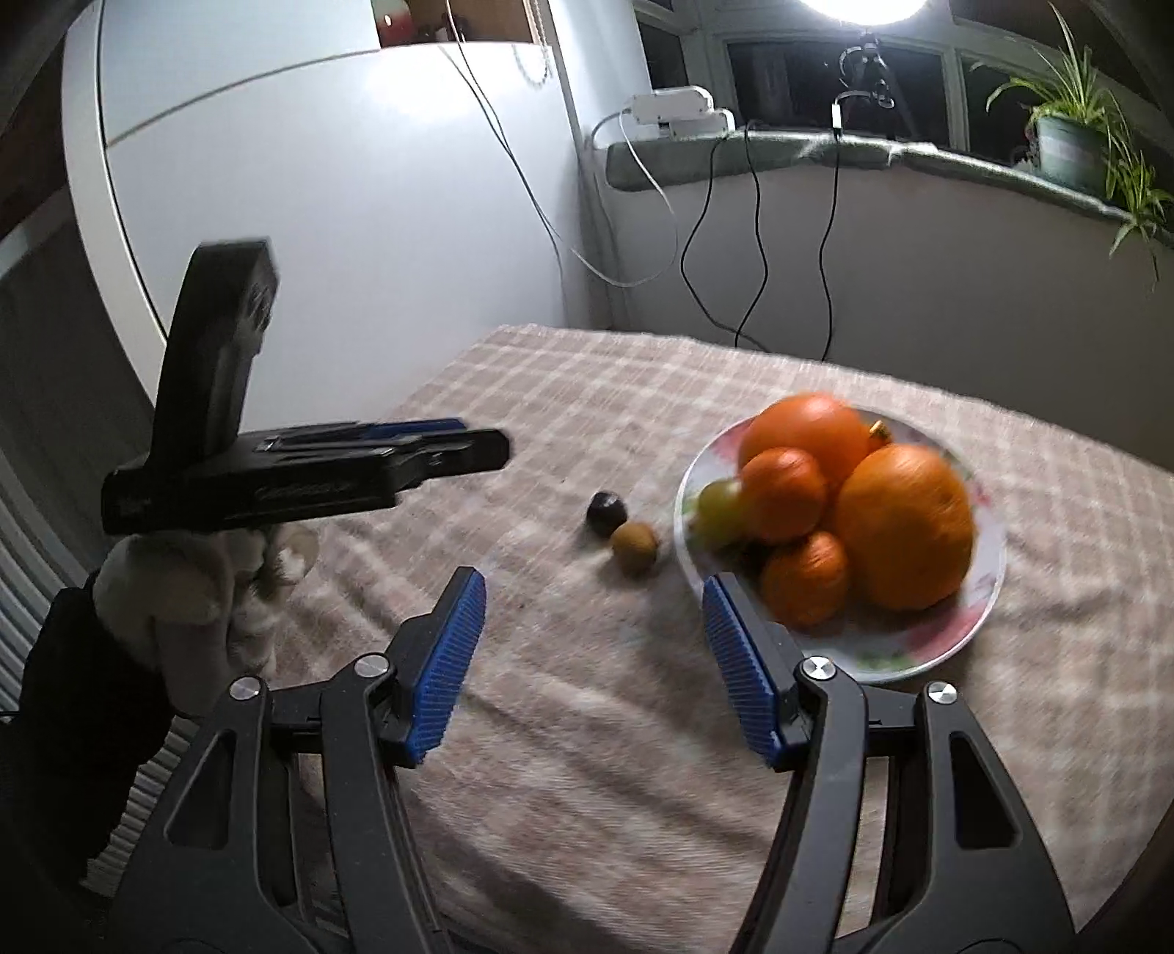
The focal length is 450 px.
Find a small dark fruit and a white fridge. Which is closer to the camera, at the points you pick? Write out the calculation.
Small dark fruit: pixel (606, 512), depth: about 25.0 cm
White fridge: pixel (331, 221), depth: about 34.2 cm
Compare the depths: 25.0 < 34.2
Closer: small dark fruit
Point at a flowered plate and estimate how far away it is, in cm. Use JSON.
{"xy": [918, 661], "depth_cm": 12.9}
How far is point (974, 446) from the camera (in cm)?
23.7
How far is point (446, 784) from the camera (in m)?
0.153
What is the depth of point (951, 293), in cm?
41.6
